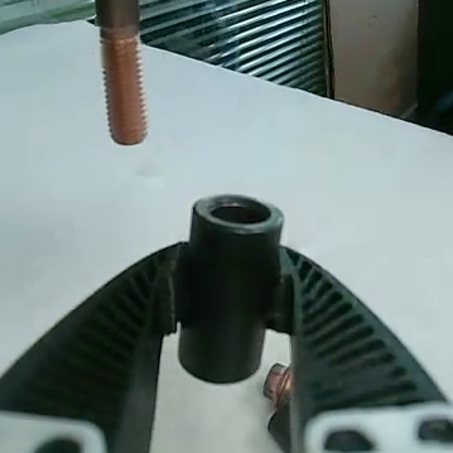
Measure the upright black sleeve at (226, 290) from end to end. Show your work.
Real size ~ 4.1 cm
Endpoints: (209, 382), (244, 197)
Apparent size = sqrt((244 - 209)**2 + (382 - 197)**2) = 188 px
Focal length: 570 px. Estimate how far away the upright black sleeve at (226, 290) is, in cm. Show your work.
Distance from the camera = focal length * real size / apparent size = 570 * 4.1 / 188 = 12.4 cm
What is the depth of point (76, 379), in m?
0.087
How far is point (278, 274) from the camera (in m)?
0.122
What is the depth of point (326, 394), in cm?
8.4
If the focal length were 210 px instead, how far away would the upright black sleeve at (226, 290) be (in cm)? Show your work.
Distance from the camera = focal length * real size / apparent size = 210 * 4.1 / 188 = 4.6 cm
